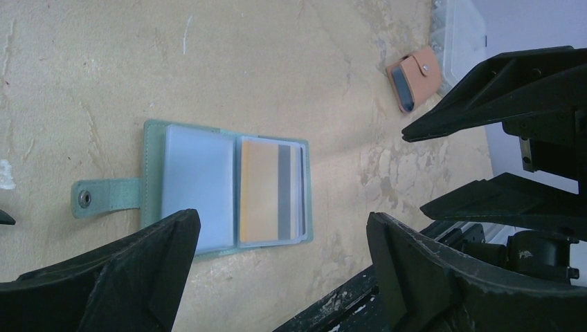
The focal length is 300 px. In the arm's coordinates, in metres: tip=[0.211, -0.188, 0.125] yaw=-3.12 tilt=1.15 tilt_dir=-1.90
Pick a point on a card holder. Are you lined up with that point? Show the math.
Card holder: pixel (414, 75)
Where the gripper would land, going straight down: (197, 219)
Offset right in the picture ≈ 0.288 m
Offset up in the picture ≈ 0.208 m
Picture right, in the arm's axes = (cos(yaw), sin(yaw)) = (cos(-3.12), sin(-3.12)) = (-1.000, -0.022)
Picture up, in the arm's axes = (-sin(yaw), cos(yaw)) = (0.022, -1.000)
Move = offset right * picture right + offset up * picture up = 0.288 * (-1.000, -0.022) + 0.208 * (0.022, -1.000) = (-0.283, -0.214) m
Target = tip + move = (0.211, -0.188) + (-0.283, -0.214) = (-0.072, -0.402) m
Length of the move = sqrt((-0.283)^2 + (-0.214)^2) = 0.355 m
Lined up (within 0.02 m)? 0.355 >= 0.02, so no
